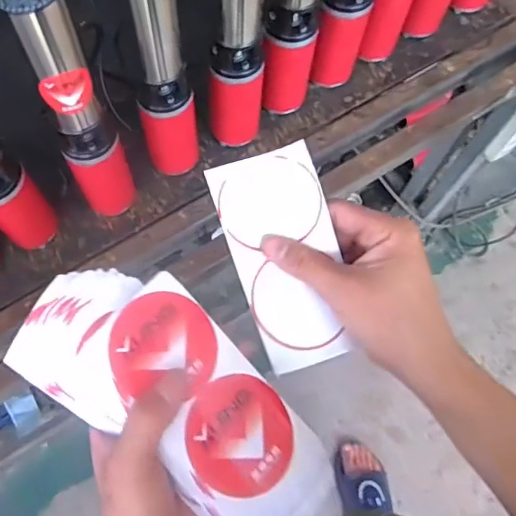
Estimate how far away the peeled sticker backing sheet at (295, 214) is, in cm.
34.1
